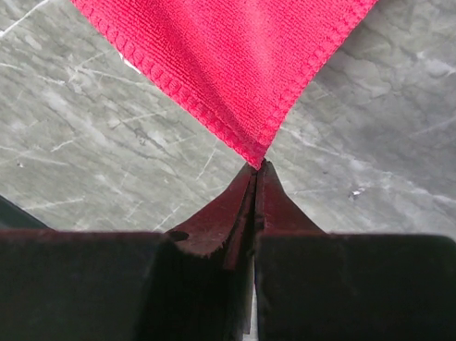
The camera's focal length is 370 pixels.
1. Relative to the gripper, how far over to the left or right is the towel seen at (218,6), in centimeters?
Left 1.4 centimetres
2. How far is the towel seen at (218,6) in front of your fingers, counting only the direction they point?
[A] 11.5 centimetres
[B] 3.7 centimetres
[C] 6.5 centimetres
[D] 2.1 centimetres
[B] 3.7 centimetres
